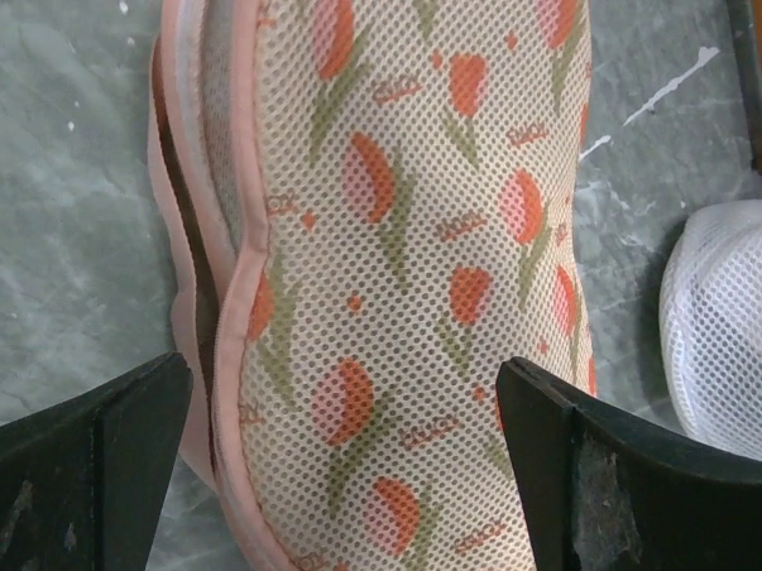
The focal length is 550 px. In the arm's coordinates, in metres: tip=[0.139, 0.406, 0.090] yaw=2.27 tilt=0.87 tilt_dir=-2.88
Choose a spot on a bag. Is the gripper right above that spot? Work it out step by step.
Bag: pixel (374, 120)
Going straight down, the gripper lands at: (302, 349)
Gap right in the image ≈ 0.027 m
Gap up in the image ≈ 0.074 m
Image right, in the arm's axes = (cos(yaw), sin(yaw)) = (cos(2.27), sin(2.27)) = (-0.644, 0.765)
Image up, in the arm's axes = (-sin(yaw), cos(yaw)) = (-0.765, -0.644)
Move = gap right × image right + gap up × image up = 0.027 × (-0.644, 0.765) + 0.074 × (-0.765, -0.644) = (-0.074, -0.027) m
Target = tip + move = (0.139, 0.406) + (-0.074, -0.027) = (0.065, 0.379) m
Length of the move = √((-0.074)² + (-0.027)²) = 0.079 m
Lined up (within 0.02 m)? 0.079 ≥ 0.02, so no
